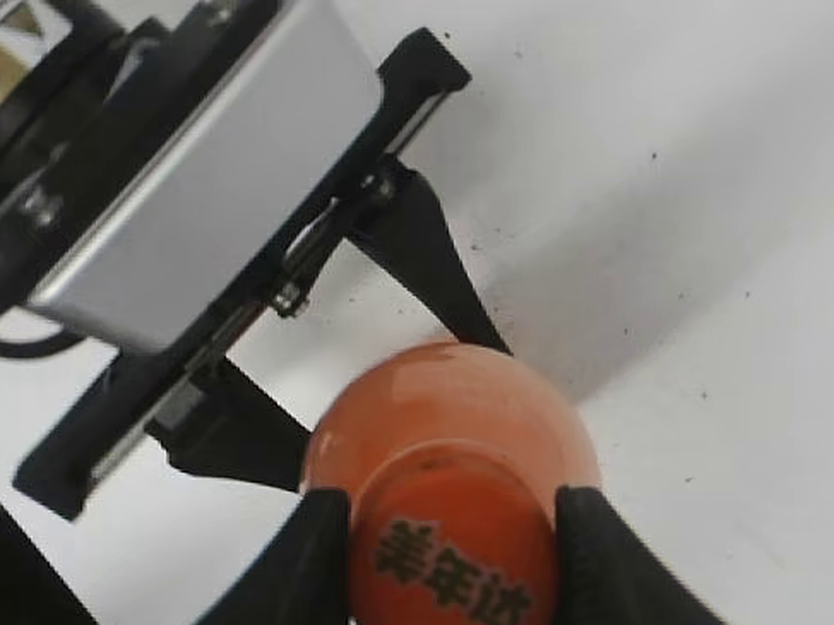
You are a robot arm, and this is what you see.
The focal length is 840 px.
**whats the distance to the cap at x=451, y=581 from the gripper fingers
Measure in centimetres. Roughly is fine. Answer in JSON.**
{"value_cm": 1}

